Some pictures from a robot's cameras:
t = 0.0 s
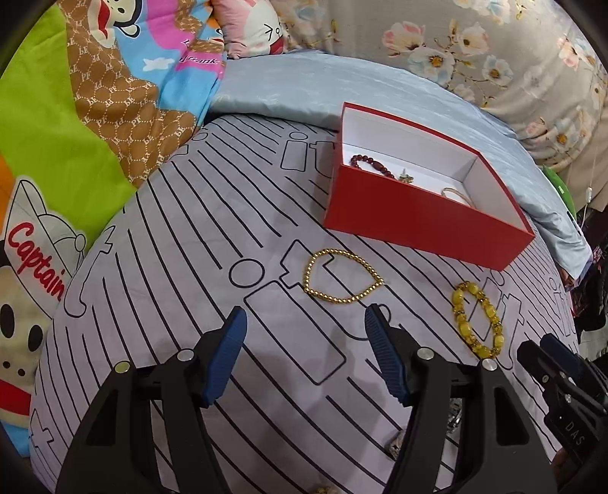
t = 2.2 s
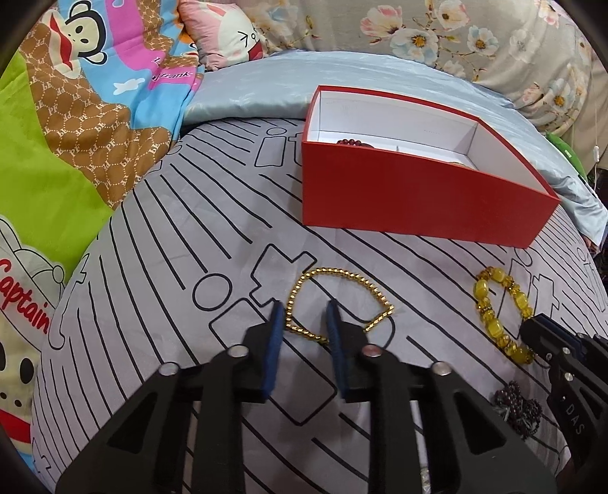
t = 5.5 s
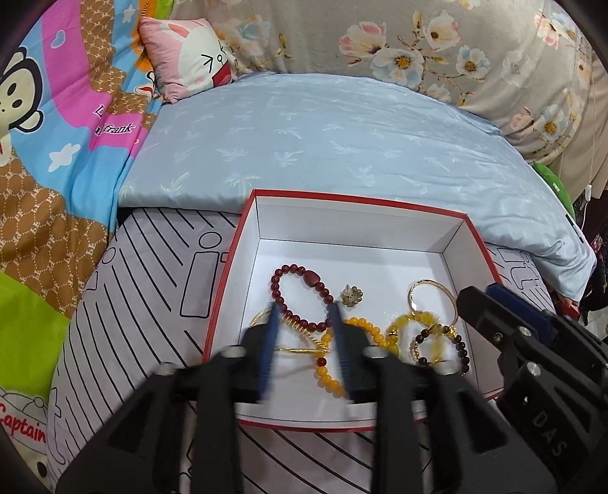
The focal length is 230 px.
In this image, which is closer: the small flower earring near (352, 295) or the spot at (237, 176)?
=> The small flower earring near (352, 295).
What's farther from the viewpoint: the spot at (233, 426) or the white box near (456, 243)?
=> The white box near (456, 243).
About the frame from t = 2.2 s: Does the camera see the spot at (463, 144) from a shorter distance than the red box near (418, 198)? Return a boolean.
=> False
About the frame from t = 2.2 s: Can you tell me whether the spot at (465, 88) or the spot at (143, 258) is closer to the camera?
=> The spot at (143, 258).
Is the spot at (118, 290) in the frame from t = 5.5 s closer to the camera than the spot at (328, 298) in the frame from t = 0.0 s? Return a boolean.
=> False
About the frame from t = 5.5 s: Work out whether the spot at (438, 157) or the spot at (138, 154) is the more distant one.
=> The spot at (438, 157).
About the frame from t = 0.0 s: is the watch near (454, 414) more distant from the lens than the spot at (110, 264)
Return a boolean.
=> False
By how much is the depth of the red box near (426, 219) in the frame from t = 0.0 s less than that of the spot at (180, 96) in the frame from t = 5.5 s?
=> 35.4 cm.
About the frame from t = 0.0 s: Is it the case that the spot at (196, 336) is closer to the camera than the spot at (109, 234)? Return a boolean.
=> True
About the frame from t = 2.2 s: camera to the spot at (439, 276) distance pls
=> 13.9 cm.
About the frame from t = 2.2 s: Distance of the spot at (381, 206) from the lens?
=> 14.5 cm.
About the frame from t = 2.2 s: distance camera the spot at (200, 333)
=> 11.6 cm.
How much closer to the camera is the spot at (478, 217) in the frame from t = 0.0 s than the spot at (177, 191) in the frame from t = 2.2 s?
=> 4.0 cm.
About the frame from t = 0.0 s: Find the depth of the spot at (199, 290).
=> 15.1 cm.
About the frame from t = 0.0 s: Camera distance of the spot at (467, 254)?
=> 19.5 cm.
